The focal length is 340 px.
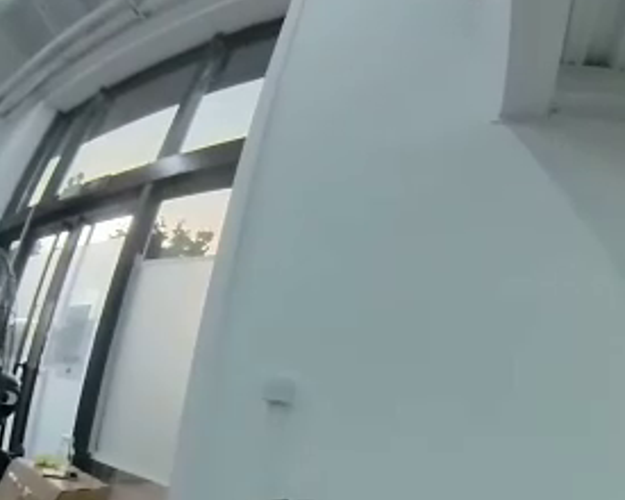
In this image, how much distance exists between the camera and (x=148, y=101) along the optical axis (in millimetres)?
3582

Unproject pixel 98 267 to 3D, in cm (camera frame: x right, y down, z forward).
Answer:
(-169.9, 7.5, 244.2)

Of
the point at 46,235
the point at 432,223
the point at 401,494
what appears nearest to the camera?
the point at 401,494

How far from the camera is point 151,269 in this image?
223.3 centimetres

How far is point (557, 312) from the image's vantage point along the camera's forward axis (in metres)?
1.035

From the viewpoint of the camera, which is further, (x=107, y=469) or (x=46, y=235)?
(x=46, y=235)

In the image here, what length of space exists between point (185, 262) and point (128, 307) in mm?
531

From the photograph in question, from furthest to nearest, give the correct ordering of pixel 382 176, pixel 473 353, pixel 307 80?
pixel 307 80, pixel 382 176, pixel 473 353

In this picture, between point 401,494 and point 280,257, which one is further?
point 280,257

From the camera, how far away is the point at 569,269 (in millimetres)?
1094

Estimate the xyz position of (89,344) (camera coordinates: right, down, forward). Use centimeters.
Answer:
(-160.1, 61.6, 207.7)

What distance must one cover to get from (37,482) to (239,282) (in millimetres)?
1398

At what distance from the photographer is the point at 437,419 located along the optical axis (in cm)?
98.4

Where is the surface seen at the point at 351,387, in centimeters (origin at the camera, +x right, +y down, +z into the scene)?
(14.2, 47.6, 111.8)

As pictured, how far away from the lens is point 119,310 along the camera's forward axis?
2137mm

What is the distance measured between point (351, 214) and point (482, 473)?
109.8 centimetres

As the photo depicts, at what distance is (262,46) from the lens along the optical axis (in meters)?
3.325

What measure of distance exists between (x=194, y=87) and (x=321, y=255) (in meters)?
2.697

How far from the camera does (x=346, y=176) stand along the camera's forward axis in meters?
1.588

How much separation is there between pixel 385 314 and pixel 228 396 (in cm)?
69.3

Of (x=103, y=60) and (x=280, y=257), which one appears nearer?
(x=280, y=257)

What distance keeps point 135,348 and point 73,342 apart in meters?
0.690

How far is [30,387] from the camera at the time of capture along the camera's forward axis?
2081 millimetres
